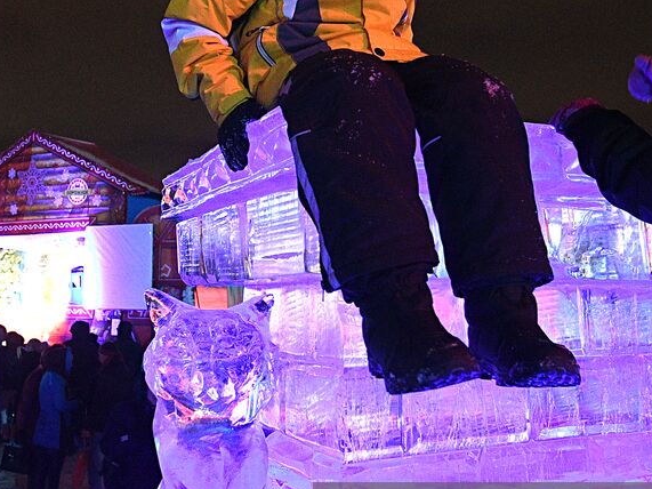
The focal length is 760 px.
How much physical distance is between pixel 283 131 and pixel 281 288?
53cm

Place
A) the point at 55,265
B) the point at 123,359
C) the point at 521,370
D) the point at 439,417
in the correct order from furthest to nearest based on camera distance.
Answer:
the point at 55,265
the point at 123,359
the point at 439,417
the point at 521,370

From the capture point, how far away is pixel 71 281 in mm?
20906

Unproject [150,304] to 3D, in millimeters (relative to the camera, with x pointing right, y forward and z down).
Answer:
(-581, 2462, 192)

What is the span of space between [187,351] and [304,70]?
0.87 meters

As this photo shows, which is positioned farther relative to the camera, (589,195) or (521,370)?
(589,195)

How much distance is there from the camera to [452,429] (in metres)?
2.02

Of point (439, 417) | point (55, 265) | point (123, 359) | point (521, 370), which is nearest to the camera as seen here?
point (521, 370)

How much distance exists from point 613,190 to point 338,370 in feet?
2.54

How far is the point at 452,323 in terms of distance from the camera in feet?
7.00

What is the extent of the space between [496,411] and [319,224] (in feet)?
2.46

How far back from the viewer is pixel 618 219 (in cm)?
227

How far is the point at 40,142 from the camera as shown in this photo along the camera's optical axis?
70.7 feet

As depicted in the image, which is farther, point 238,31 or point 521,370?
point 238,31

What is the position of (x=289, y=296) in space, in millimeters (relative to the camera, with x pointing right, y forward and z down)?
(-113, 2237, 147)

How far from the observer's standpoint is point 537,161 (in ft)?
7.03

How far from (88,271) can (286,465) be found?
19.1 metres

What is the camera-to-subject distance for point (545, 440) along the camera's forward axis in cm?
217

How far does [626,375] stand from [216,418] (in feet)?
3.86

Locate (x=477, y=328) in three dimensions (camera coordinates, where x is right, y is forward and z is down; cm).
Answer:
(34, 178, 18)

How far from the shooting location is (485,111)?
1.86m

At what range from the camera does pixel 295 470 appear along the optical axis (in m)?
2.09
